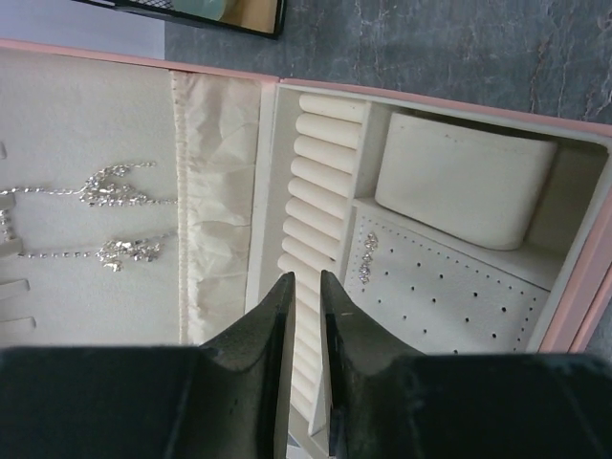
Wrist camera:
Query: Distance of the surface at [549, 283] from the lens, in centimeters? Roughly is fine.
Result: I'd say 13 centimeters.
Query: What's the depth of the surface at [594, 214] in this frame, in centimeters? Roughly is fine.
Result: Roughly 11 centimeters.
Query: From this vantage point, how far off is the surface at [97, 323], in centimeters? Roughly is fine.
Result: I'd estimate 24 centimeters.
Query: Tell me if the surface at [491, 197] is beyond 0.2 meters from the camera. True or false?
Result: False.
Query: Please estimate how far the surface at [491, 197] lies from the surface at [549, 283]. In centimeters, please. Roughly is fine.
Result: 4 centimeters
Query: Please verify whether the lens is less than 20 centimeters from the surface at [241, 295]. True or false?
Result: False.
